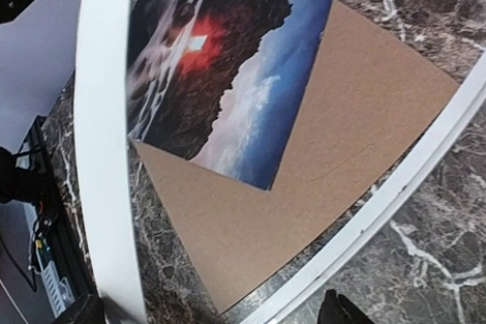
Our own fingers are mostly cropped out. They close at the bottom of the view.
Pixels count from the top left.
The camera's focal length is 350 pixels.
What's the distance from the claw tips to the brown backing board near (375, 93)? Round it.
=> ~26 centimetres
